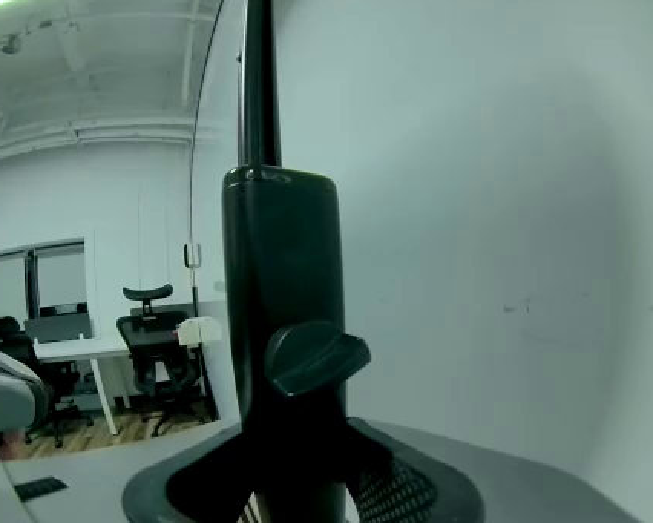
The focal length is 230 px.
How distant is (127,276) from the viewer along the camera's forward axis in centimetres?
187.3

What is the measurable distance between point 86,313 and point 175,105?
244.7 centimetres

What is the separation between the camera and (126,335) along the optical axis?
4.033 feet

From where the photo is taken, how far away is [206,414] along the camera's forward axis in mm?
1638

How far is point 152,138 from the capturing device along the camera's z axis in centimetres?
203.1

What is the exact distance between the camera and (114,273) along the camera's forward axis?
70.97 inches

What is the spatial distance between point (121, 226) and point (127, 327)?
1280 millimetres

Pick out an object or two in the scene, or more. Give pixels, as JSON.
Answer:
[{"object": "dark knob", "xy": [313, 356]}]

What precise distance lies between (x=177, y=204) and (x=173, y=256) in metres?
0.568

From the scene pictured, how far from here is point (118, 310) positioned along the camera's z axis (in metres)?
1.772

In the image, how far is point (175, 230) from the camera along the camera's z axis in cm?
217.3

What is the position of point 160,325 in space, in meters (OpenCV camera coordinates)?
(-1.174, 0.424, 1.357)

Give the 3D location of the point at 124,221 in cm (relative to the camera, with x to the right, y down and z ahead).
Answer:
(-204.2, -49.5, 191.5)

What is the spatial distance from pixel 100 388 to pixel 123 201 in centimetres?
184.4

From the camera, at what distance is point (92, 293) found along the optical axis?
1654mm
